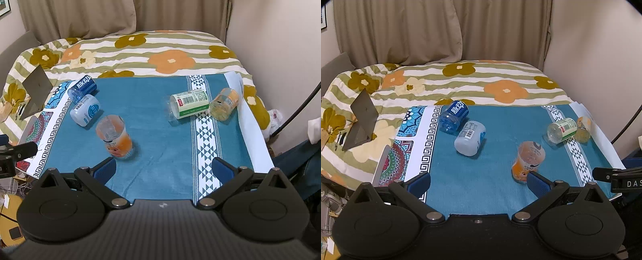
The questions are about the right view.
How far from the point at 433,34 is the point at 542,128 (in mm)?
1287

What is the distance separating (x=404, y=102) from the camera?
2.770 feet

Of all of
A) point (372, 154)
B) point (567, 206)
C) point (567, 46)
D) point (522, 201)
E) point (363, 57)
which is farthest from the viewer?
point (363, 57)

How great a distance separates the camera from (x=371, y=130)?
64.3 centimetres

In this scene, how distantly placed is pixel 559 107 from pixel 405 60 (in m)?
1.56

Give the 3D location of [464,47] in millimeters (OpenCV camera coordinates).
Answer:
(-140, -921, 1286)

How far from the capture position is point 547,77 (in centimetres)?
113.0

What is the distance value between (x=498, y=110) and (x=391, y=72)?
127.0 cm

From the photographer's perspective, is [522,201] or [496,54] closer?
[522,201]

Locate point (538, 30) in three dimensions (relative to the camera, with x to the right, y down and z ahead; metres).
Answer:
(0.618, -1.125, 1.137)

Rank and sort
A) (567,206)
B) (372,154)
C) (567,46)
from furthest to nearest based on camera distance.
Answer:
(567,46)
(372,154)
(567,206)

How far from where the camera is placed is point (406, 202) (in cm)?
6.8

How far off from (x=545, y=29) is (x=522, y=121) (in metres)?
1.30

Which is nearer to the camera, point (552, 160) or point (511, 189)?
point (511, 189)

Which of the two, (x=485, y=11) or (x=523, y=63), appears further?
(x=523, y=63)

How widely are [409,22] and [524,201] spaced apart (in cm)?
155.0

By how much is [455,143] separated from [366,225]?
318mm

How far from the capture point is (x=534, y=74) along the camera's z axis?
1156 mm

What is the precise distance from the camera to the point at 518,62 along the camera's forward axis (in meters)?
1.35

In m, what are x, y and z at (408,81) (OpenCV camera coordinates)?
(-0.557, -0.457, 1.033)

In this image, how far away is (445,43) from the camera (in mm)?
1164

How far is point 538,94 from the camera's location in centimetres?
91.6

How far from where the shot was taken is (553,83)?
101.7cm
